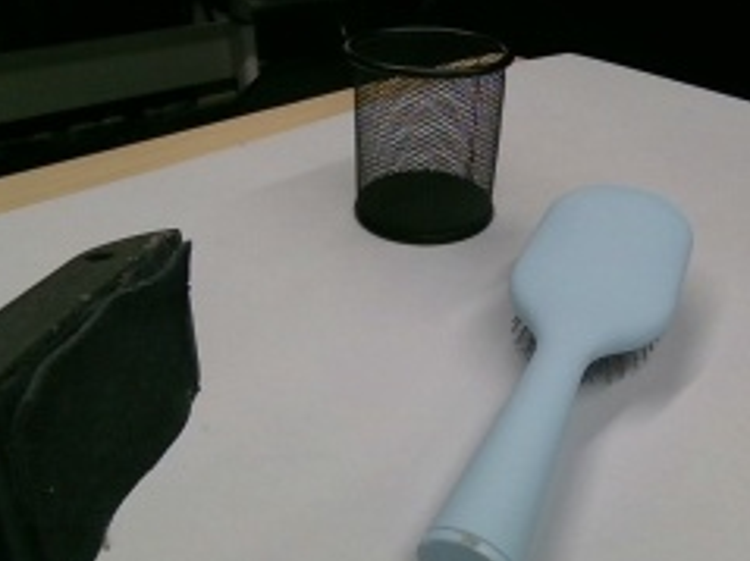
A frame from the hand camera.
1. What does the cup @ column 437, row 126 measure across, in inches?
3.0 inches.
2. What's the overall length of the cup @ column 437, row 126, in inches?
5.1 inches.
3. Of the pale blue plastic hairbrush @ column 600, row 264 and the handle @ column 475, row 540, which is a longer way from the camera?
The pale blue plastic hairbrush.
